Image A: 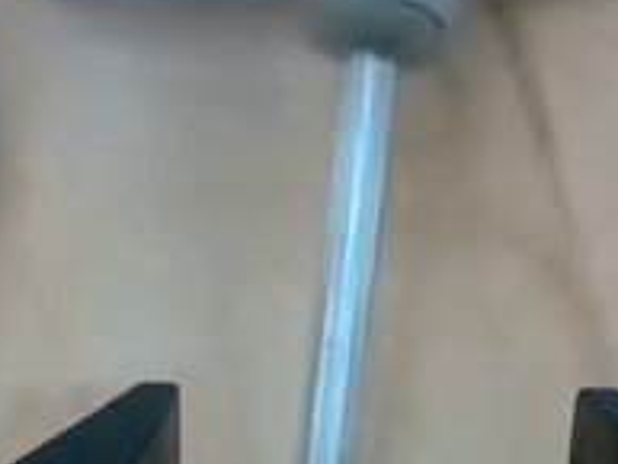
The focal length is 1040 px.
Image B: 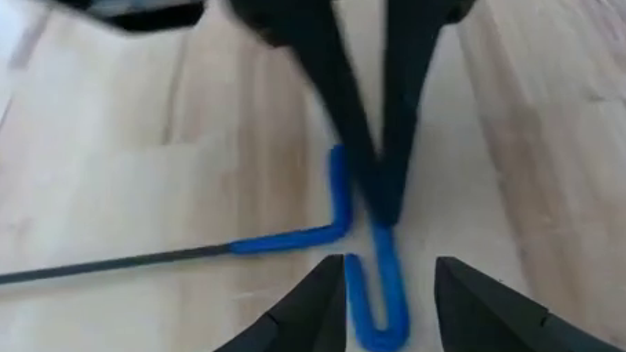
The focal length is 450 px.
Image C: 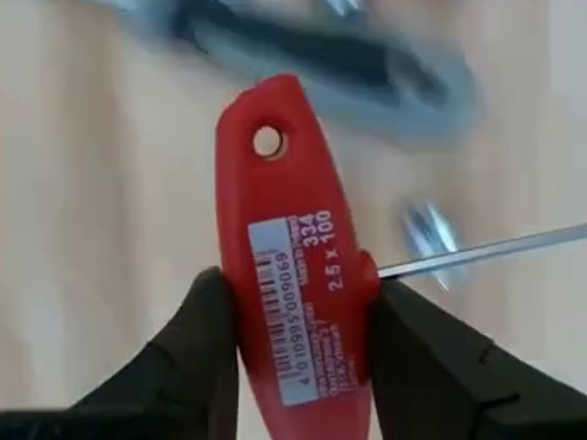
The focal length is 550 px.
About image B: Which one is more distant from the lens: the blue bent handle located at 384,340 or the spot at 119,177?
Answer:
spot at 119,177
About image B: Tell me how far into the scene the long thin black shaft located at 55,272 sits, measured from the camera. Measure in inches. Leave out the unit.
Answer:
6.2
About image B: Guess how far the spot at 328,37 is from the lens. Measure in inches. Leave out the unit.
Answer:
5.6
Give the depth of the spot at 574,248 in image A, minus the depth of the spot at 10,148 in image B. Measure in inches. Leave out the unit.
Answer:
-1.7
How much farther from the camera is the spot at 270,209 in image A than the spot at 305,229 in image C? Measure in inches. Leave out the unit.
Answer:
3.0
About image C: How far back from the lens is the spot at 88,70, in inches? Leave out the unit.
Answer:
6.6
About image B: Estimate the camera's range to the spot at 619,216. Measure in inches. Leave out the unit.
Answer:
5.6
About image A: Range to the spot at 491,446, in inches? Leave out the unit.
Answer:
5.4
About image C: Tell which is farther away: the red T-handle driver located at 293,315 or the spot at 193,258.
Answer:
spot at 193,258
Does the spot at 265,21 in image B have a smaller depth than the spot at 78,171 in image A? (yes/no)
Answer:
yes
